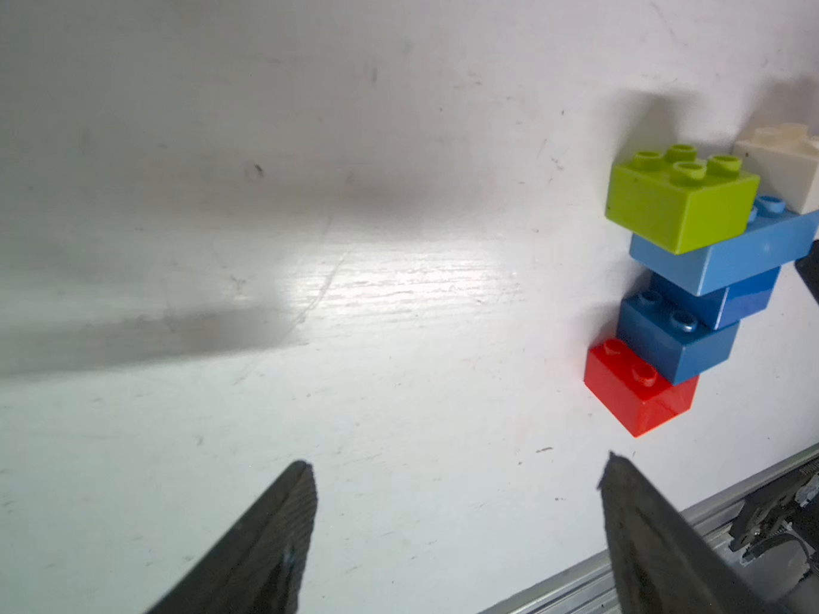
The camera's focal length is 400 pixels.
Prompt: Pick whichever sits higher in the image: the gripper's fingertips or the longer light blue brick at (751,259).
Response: the longer light blue brick at (751,259)

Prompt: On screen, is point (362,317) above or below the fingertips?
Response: above

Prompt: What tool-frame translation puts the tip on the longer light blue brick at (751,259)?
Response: 0.101 m right / 0.023 m up / 0.062 m forward

